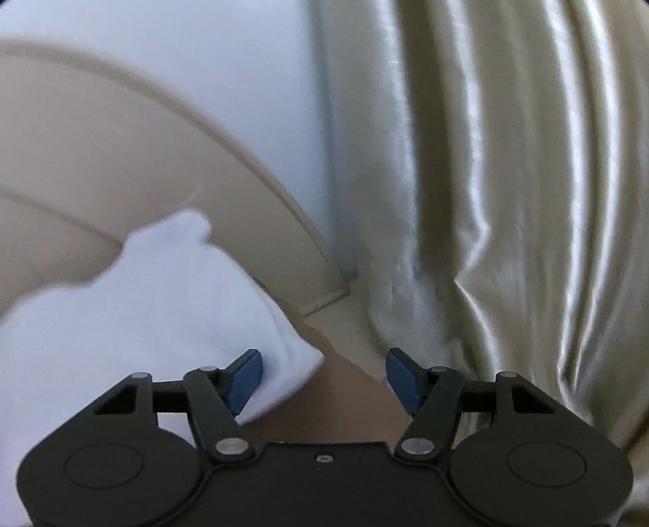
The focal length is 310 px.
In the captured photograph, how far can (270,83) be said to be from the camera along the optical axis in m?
0.446

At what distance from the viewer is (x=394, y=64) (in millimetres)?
374

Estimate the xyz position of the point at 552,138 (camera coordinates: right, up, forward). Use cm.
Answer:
(25.1, 14.2, 25.3)

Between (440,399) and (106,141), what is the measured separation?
446mm

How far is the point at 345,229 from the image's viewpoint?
665 millimetres

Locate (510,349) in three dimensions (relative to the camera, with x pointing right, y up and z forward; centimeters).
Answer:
(23.9, -10.6, 33.5)

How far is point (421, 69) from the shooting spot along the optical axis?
0.370 meters

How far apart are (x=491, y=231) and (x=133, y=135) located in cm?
47.4

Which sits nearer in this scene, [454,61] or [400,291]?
[454,61]

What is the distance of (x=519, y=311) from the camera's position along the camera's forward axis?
1.083ft

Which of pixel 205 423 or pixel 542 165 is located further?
pixel 542 165

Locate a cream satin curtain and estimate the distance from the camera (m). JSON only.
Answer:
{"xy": [519, 182], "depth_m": 0.301}

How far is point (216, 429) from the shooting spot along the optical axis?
0.190ft

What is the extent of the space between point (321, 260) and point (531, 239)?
41.2 cm

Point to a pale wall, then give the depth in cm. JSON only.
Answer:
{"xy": [228, 68], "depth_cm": 39.0}

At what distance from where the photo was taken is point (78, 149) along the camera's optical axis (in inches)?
11.42

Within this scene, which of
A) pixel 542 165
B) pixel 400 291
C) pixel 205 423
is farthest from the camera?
pixel 400 291

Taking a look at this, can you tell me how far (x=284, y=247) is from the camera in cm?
56.2

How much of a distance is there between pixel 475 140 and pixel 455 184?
5.9 cm
